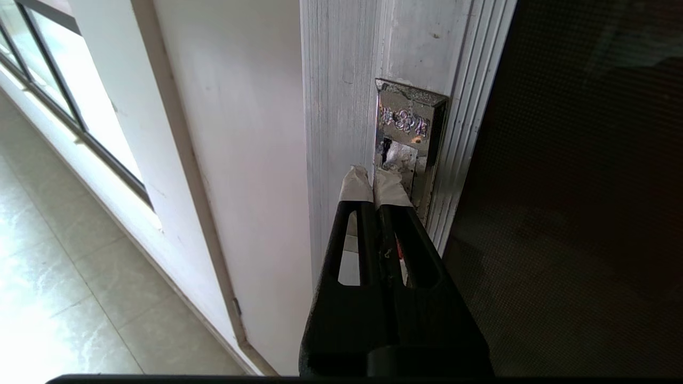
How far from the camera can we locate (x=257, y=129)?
55.0 centimetres

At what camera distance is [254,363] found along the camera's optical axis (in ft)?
4.213

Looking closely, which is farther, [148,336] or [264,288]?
[148,336]

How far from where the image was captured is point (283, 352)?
1054 millimetres

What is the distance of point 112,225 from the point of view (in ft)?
6.807

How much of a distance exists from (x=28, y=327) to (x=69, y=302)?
17.8 centimetres

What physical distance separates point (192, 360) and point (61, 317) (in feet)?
2.497

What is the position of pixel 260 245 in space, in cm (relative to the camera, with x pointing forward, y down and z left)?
(76.1, 11.2, 18.4)

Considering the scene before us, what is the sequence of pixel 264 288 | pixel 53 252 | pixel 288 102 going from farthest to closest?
pixel 53 252
pixel 264 288
pixel 288 102

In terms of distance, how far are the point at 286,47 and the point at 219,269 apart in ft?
2.628

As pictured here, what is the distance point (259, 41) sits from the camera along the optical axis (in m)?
0.446

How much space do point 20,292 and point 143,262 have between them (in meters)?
0.619

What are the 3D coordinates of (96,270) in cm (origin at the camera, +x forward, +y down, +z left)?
(185.7, 40.8, 134.1)

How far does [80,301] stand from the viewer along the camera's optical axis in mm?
1718

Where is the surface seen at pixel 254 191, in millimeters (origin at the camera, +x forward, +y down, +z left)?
(658, -7, 169)

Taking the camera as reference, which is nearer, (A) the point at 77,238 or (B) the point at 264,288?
(B) the point at 264,288

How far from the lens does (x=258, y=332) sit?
113.5cm

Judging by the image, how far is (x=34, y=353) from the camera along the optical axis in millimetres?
1540

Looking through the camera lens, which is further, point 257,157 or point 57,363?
point 57,363

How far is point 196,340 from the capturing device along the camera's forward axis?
1.530 metres

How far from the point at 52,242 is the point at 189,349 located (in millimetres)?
1242

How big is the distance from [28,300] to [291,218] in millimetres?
1948

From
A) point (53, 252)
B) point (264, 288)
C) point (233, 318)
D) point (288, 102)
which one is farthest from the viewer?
point (53, 252)
